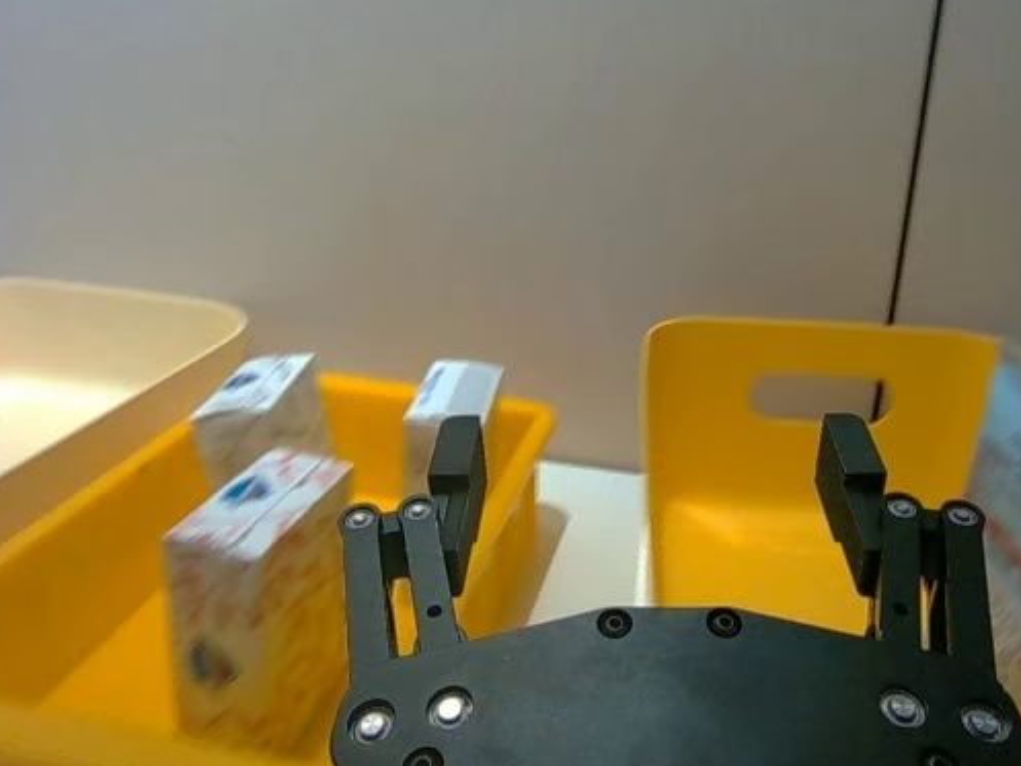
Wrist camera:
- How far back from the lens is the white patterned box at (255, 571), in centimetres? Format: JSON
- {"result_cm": 25.7}
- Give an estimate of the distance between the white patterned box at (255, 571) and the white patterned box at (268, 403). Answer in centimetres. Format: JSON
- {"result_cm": 10.3}
